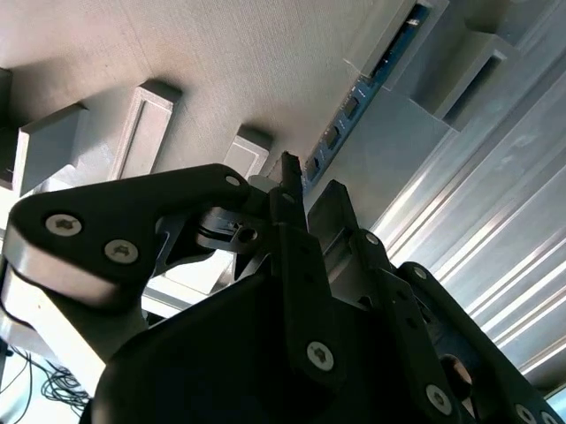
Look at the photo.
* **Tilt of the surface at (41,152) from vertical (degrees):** 3°
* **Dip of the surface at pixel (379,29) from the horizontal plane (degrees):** 89°
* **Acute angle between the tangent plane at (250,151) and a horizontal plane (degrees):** 7°
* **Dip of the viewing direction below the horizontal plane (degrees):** 57°
